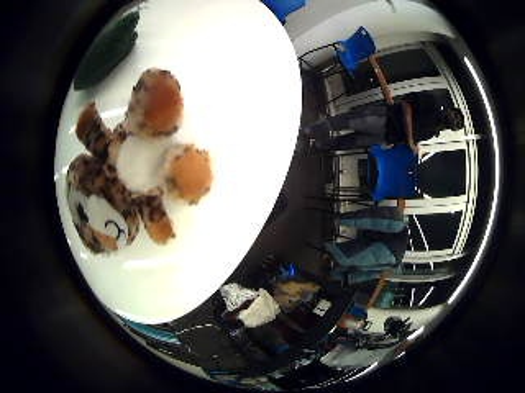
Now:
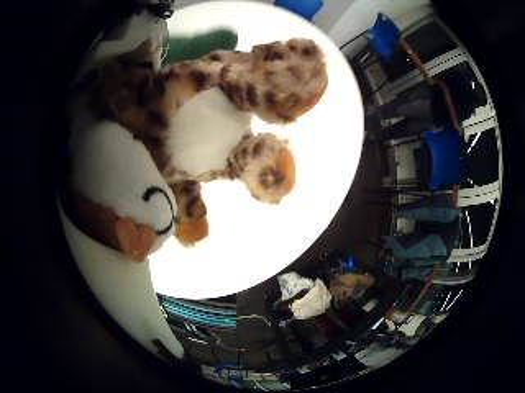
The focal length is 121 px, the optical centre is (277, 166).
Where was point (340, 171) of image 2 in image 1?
[243, 211]
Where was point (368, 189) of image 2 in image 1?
[309, 195]
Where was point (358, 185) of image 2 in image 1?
[296, 189]
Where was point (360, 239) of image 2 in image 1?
[302, 243]
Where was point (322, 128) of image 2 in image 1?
[218, 145]
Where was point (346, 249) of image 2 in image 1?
[288, 256]
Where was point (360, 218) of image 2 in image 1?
[301, 223]
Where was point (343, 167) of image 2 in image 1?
[250, 206]
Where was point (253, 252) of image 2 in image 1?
out of view
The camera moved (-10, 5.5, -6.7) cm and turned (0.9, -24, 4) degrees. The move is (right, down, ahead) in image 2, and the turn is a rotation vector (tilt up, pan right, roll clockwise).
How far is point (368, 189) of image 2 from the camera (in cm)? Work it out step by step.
Same point in image 1: (309, 195)
Lens distortion: too large to triangulate
Depth by eye ≈ 121.7 cm
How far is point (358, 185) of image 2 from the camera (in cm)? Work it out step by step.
Same point in image 1: (296, 189)
Lens distortion: too large to triangulate
Depth by eye ≈ 119.6 cm
